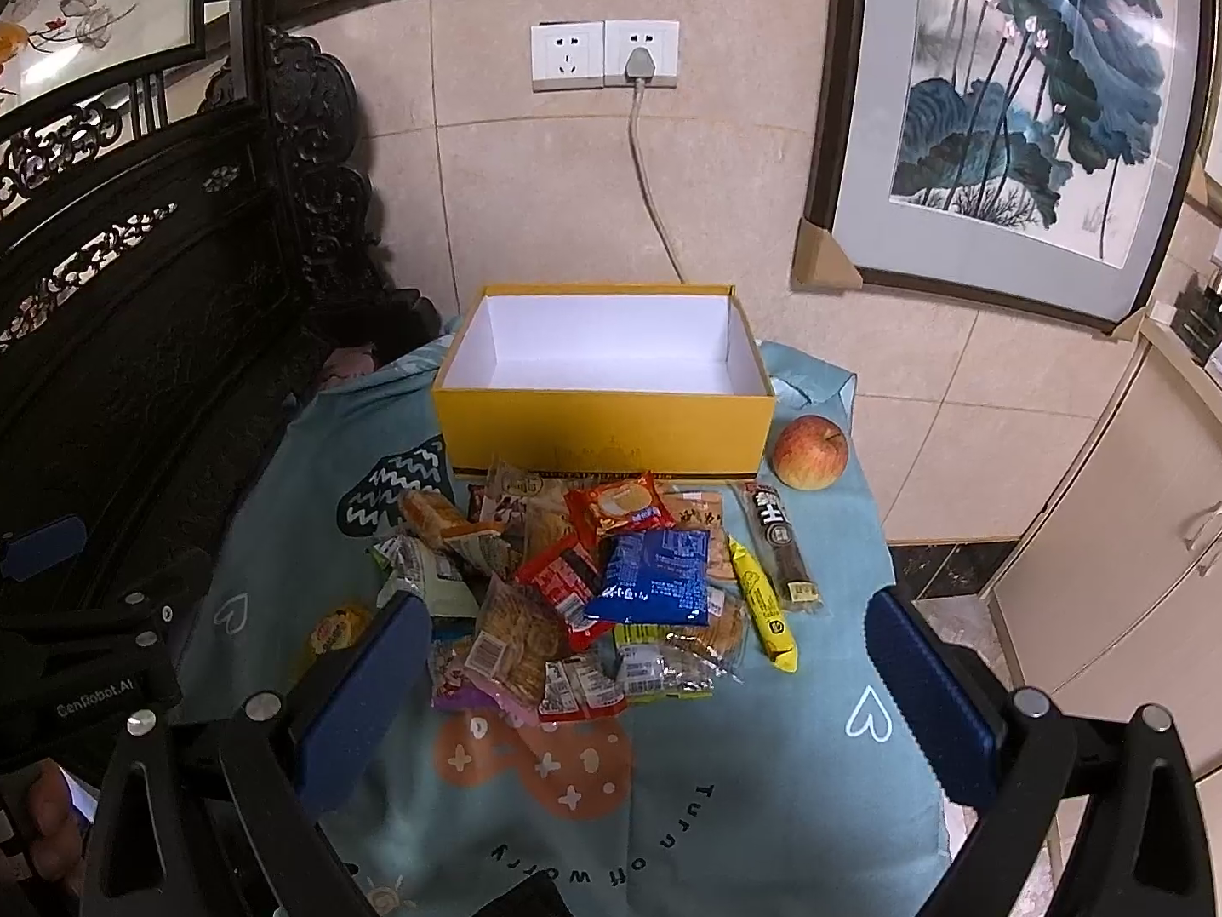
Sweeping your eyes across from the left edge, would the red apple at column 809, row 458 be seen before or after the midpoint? after
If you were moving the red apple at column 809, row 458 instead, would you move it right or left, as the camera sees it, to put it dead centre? left
